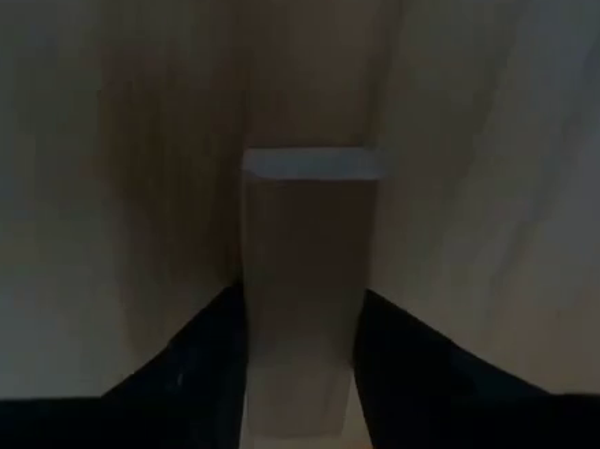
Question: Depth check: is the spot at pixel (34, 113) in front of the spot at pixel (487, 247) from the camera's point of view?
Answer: Yes.

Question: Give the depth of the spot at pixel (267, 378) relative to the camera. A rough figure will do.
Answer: 0.11 meters.

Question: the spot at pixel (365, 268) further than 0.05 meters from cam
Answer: Yes.

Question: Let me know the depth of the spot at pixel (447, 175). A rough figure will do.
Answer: 0.09 meters.

